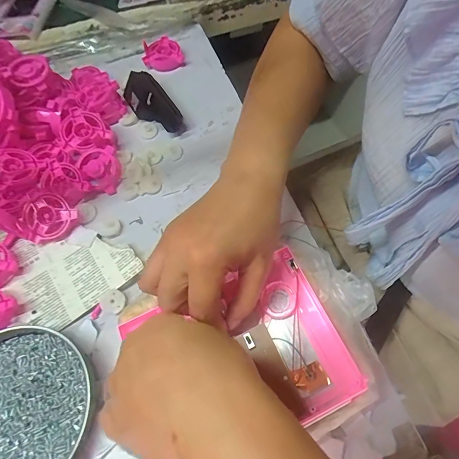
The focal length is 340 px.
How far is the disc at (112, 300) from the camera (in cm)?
33.1
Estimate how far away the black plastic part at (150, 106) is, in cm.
43.3
